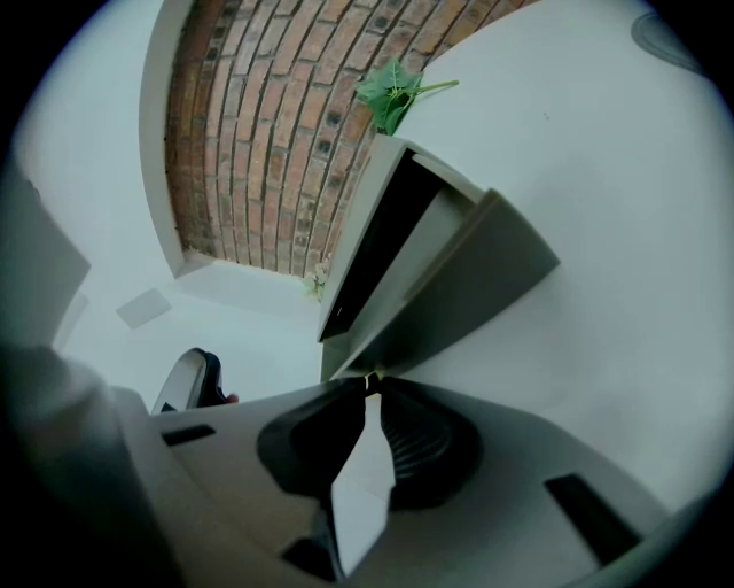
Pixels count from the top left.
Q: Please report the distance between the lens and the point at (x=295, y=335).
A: Maybe 26 in.
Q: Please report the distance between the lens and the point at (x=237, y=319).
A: Maybe 22 in.
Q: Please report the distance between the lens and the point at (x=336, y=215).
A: Maybe 21 in.
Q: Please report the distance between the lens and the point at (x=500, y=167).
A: Maybe 3 in.
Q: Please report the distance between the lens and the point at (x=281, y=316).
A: Maybe 23 in.
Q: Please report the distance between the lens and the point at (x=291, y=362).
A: Maybe 25 in.
